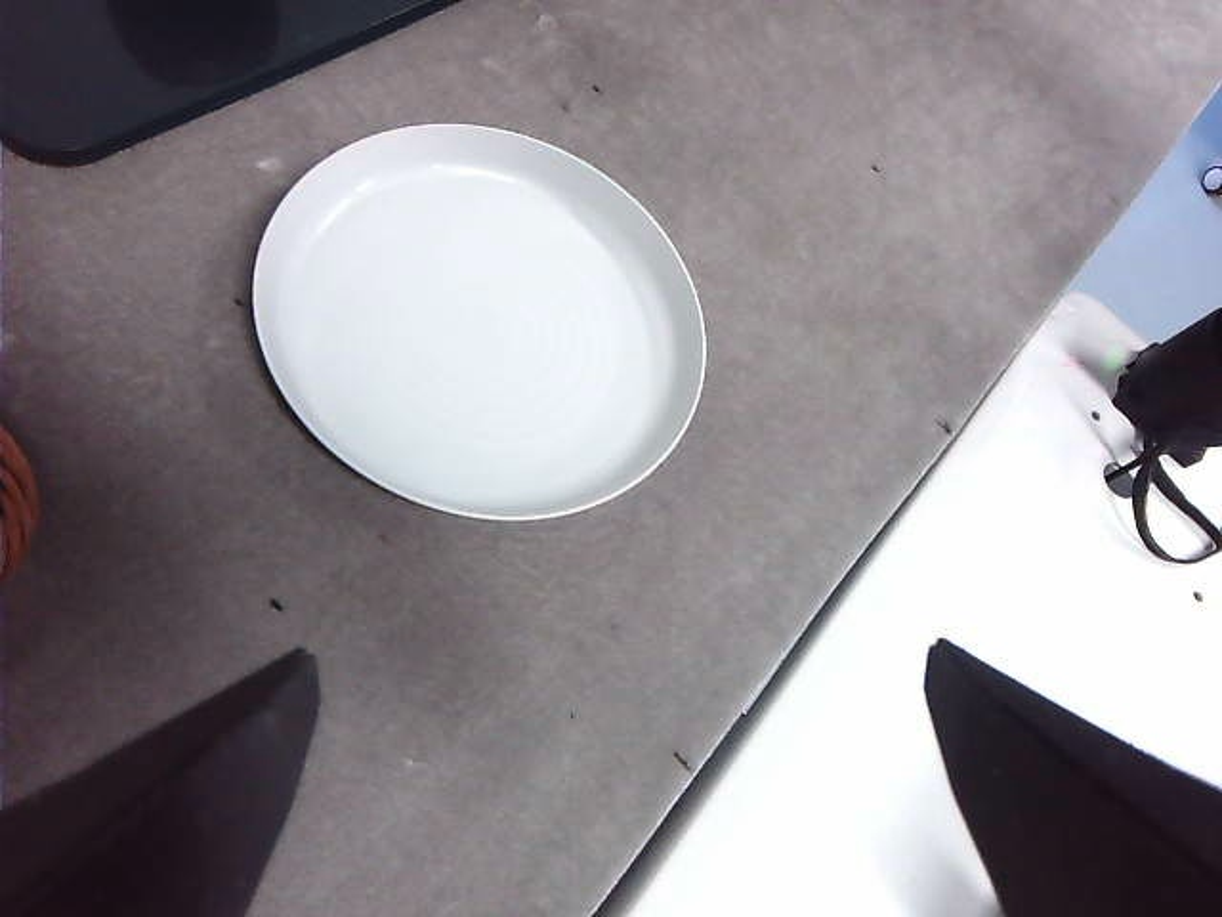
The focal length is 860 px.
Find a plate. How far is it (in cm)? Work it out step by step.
Pixel: (482, 323)
Endpoints: (272, 218), (687, 425)
Size in the image = √((687 - 272)² + (425 - 218)²) = 464 px
True size ≈ 18.7 cm
Distance = focal length · true size / size in the image = 860 · 18.7 / 464 = 34.7 cm
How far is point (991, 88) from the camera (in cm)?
56.7
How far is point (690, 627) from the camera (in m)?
0.354
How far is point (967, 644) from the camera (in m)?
0.394
